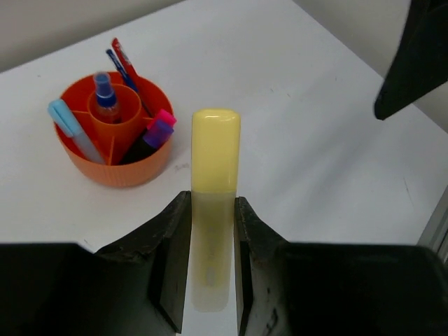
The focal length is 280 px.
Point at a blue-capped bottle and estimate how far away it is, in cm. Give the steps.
Pixel: (108, 108)
Opposite edges: (96, 99), (115, 96)
Size in the image = √((115 - 96)² + (99 - 96)²) = 19 px
Real size ≈ 2.2 cm
Depth = focal length · real size / size in the image = 280 · 2.2 / 19 = 32.4 cm
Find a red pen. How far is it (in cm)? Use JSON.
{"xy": [117, 47], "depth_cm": 35.6}
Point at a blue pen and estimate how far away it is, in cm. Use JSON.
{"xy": [61, 115], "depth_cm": 32.4}
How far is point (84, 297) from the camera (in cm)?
4.2
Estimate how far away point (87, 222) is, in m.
0.382
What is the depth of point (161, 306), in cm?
7.5
